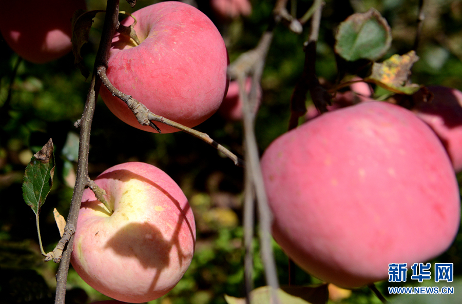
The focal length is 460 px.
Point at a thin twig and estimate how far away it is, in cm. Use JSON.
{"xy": [252, 154], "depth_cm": 19.8}
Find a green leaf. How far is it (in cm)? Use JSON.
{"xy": [265, 297], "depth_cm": 26.5}
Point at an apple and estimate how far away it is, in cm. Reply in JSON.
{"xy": [134, 234], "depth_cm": 29.0}
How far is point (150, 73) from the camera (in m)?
0.286
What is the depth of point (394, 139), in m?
0.250
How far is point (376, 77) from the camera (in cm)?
29.0
